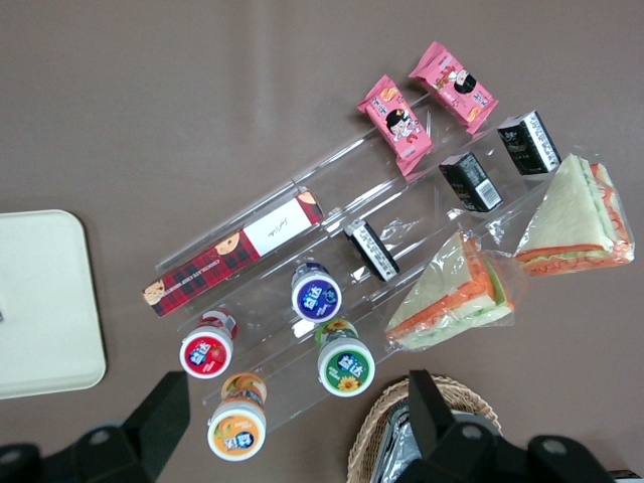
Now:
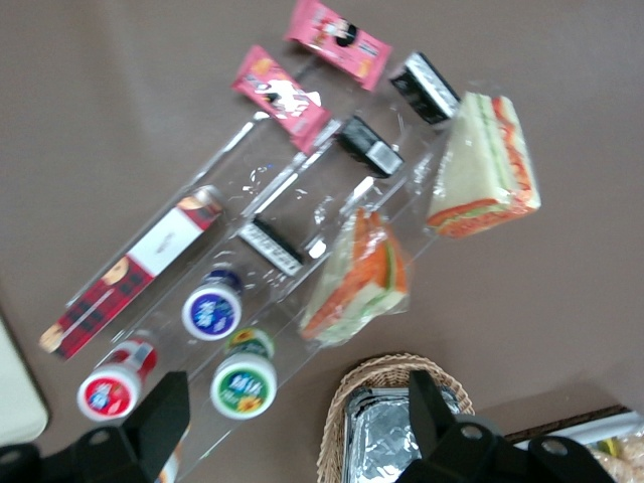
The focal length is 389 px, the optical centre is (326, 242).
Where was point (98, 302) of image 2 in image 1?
[203, 269]
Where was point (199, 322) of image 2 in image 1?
[305, 303]
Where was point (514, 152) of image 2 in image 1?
[613, 211]
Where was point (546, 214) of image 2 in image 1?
[594, 276]
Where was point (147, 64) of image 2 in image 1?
[280, 70]
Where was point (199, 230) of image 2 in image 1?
[309, 224]
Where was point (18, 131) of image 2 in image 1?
[154, 103]
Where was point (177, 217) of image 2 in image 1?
[295, 207]
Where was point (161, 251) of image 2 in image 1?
[272, 234]
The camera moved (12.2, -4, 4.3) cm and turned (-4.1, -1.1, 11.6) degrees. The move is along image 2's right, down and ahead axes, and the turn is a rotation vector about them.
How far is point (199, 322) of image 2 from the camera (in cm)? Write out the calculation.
Same point in image 1: (305, 303)
Lens distortion: small
Corrected for the turn = (305, 303) rotated by (4.1, 1.1, -11.6) degrees = (322, 277)
Disparity in x = 322 - 199 = 123 px
Pixels from centre = 322 - 326 = -4 px
Depth = (focal length * move right - pixels from centre * move ahead) / disparity = (389 * 12.2 - (-4) * 4.3) / 123 = (4745.8 - (-17.2)) / 123 = 4763 / 123 = 38.7 cm
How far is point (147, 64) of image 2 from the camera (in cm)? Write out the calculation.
Same point in image 1: (280, 70)
Lens distortion: small
Corrected for the turn = (280, 70) rotated by (4.1, 1.1, -11.6) degrees = (249, 49)
Disparity in x = 249 - 147 = 102 px
Pixels from centre = 249 - 326 = -77 px
Depth = (focal length * move right - pixels from centre * move ahead) / disparity = (389 * 12.2 - (-77) * 4.3) / 102 = (4745.8 - (-331.1)) / 102 = 5076.9 / 102 = 49.8 cm
